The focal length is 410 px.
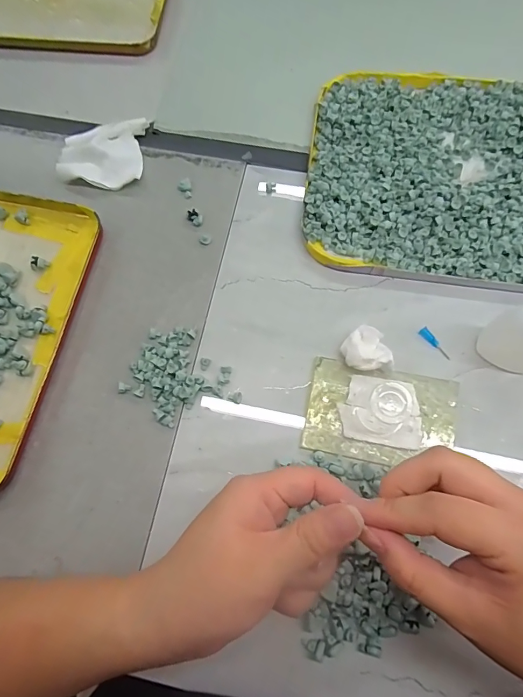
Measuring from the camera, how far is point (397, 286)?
1.092 feet

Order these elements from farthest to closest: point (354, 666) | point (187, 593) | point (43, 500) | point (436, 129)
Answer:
point (436, 129) → point (43, 500) → point (354, 666) → point (187, 593)

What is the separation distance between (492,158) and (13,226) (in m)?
0.426

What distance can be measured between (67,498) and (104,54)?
42.1 cm

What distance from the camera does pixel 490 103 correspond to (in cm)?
36.6

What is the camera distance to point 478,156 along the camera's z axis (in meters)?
0.363

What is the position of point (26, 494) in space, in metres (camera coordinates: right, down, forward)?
(-0.171, 0.106, 0.296)

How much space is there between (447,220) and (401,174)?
56mm

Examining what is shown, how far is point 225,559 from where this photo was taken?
18.4 cm

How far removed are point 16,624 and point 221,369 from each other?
18.8 cm

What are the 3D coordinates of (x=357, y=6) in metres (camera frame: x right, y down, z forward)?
(0.112, -0.398, 0.475)

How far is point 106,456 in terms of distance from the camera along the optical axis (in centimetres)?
30.0

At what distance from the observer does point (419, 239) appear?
334 millimetres

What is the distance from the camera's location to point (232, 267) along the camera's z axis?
345 millimetres

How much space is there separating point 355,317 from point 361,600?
19.6 cm

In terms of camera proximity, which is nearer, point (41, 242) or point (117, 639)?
point (117, 639)

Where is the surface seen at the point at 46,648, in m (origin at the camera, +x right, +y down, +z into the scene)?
(-0.101, 0.141, 0.192)

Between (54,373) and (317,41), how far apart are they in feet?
1.550

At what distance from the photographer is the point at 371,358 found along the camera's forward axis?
0.970ft

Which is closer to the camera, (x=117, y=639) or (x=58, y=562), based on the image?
(x=117, y=639)

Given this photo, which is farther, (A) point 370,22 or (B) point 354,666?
(A) point 370,22

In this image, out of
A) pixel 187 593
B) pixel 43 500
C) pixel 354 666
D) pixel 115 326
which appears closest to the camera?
pixel 187 593

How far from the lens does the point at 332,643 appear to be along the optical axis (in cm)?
25.4
